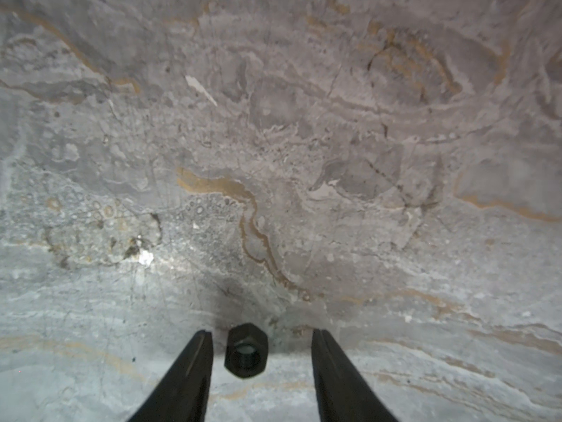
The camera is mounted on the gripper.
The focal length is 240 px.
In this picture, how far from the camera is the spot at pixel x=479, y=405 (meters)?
Close to 0.130m.
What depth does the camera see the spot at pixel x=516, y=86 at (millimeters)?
It's 94mm away.
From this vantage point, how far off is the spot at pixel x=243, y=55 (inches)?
It's roughly 3.2in from the lens.
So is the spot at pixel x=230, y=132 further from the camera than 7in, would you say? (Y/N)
N.
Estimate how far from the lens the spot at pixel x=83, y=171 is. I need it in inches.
I'd estimate 3.4in.
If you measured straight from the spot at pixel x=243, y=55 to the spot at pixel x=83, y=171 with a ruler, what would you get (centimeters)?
Around 7.3cm, point to point.
